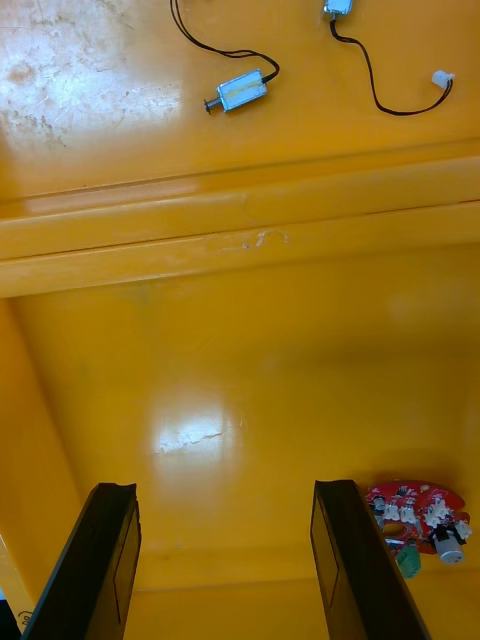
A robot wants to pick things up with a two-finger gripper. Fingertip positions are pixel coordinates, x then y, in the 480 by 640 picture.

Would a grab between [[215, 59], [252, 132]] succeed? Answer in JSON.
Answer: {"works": true}

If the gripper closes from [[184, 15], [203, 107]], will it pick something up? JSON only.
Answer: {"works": false, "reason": "slips"}

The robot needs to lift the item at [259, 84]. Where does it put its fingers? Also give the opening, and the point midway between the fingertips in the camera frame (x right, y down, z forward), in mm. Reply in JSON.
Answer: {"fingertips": [[217, 63], [252, 128]], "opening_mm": 33, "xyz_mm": [2, -101, 184]}

